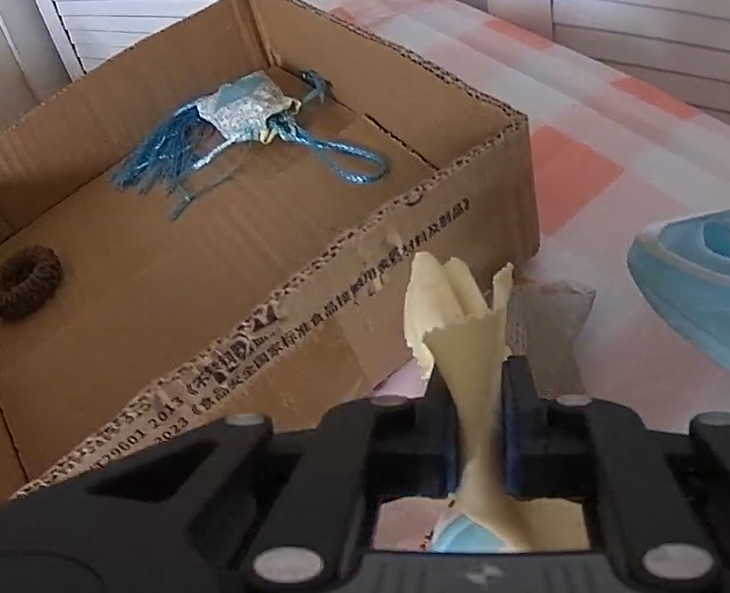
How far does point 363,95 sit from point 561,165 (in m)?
0.11

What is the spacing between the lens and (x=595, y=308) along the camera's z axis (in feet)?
0.86

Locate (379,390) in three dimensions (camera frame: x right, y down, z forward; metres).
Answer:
(0.005, 0.038, 0.267)

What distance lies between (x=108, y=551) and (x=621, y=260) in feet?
0.83

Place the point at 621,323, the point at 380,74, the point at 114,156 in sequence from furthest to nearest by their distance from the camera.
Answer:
the point at 114,156, the point at 380,74, the point at 621,323

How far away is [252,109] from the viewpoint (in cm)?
34.4

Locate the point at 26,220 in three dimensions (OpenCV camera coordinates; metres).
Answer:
(-0.216, -0.040, 0.378)

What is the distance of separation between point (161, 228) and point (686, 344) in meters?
0.26

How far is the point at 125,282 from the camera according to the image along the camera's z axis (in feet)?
1.06

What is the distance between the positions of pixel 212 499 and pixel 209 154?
0.31 meters

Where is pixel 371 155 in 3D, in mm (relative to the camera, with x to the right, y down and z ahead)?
(2, -70, 323)

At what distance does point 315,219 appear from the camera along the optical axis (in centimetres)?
31.3

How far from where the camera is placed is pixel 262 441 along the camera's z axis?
97 mm

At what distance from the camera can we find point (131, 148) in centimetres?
39.7

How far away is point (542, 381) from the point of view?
227 millimetres

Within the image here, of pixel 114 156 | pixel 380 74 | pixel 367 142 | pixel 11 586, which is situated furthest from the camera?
pixel 114 156

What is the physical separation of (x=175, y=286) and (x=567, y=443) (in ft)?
0.81

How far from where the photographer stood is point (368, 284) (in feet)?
0.73

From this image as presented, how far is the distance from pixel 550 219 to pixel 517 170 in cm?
6.8

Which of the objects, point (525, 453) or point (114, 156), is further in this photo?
point (114, 156)

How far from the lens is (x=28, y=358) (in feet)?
0.98

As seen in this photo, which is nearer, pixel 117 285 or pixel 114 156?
pixel 117 285

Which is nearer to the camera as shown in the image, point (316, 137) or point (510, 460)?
point (510, 460)
